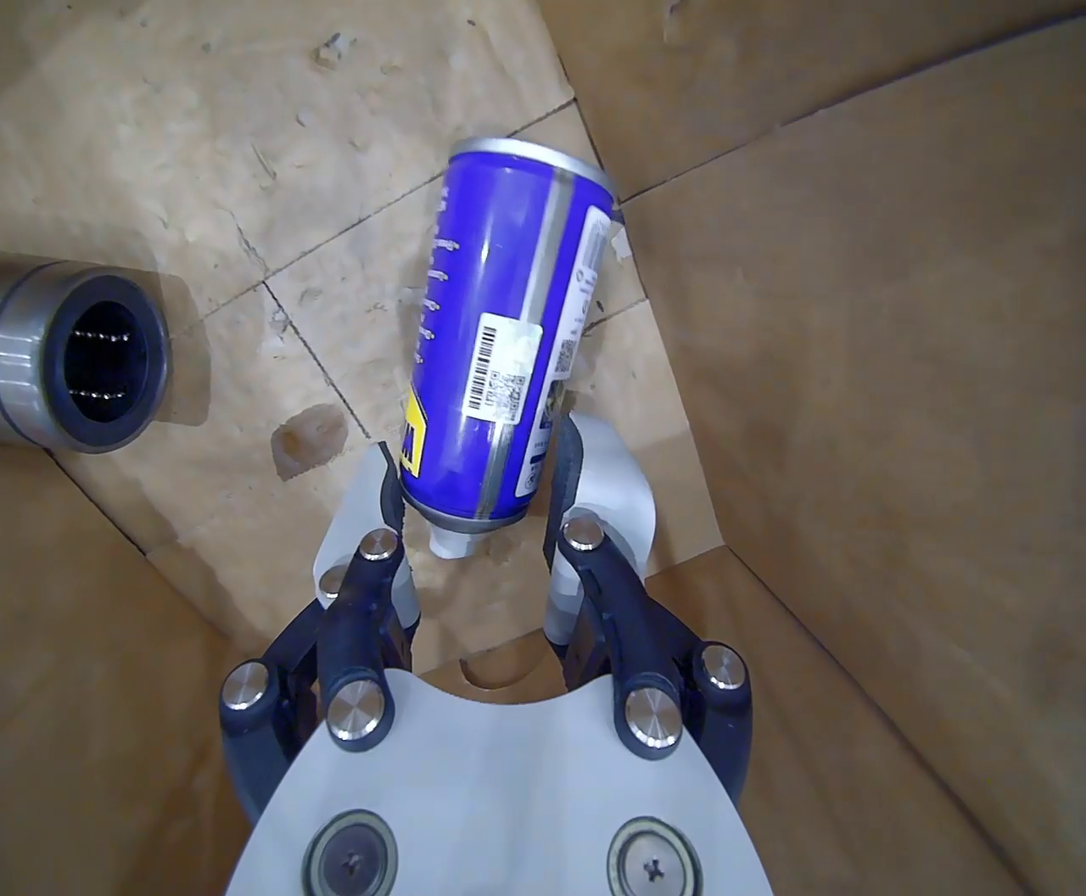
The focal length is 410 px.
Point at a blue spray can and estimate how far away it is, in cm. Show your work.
Position in the image: (500, 338)
Edge pixels: (466, 554), (537, 145)
Size in the image = √((537 - 466)² + (554 - 145)²) = 415 px
Actual size ≈ 10.6 cm
Distance = focal length × actual size / size in the image = 410 × 10.6 / 415 = 10.5 cm
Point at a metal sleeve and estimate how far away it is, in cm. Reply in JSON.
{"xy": [82, 361], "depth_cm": 11.6}
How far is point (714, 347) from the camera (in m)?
0.109
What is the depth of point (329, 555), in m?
0.091
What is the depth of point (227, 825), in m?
0.143
